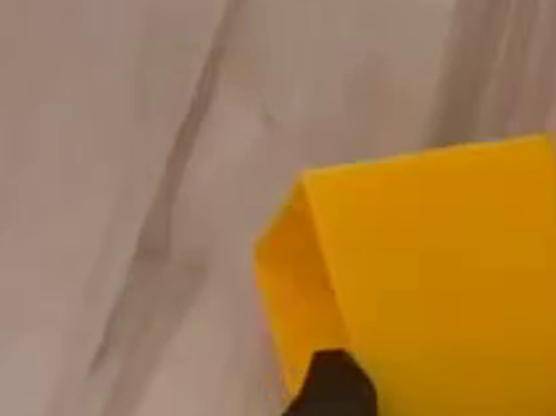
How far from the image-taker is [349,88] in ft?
0.587

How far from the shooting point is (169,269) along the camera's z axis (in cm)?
15.5

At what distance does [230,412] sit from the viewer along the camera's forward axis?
5.64 inches

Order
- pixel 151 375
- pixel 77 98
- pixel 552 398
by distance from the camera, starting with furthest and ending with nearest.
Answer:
pixel 77 98, pixel 151 375, pixel 552 398

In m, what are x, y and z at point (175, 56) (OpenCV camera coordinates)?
(-0.021, -0.031, 0.177)

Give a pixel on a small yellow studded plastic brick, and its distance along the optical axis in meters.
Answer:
(483,335), 0.095 meters

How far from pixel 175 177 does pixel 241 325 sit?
1.26 inches

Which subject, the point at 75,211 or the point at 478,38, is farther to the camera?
the point at 478,38

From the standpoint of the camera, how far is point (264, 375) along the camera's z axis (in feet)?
0.483

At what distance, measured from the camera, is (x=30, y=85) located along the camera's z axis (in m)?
0.170

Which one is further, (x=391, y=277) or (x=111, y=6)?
(x=111, y=6)

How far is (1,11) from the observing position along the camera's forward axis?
17.7cm

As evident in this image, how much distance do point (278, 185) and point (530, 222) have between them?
7.2 centimetres

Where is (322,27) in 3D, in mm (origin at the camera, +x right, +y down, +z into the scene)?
(10, -38, 185)

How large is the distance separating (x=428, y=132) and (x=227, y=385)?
6.8 cm

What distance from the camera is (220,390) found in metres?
0.145

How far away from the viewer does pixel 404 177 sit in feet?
0.340

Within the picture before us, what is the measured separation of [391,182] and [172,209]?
0.066m
